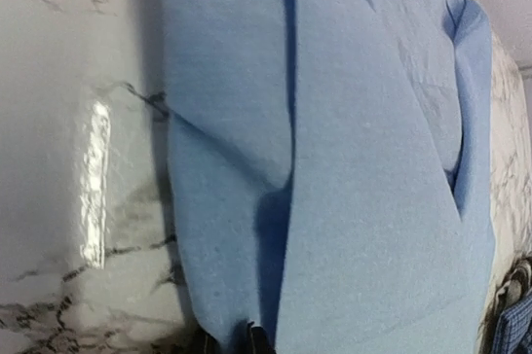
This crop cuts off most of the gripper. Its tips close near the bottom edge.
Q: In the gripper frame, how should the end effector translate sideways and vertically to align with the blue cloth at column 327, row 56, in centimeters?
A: right 4.0; up 7.8
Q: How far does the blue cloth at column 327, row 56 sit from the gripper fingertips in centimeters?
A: 11.2
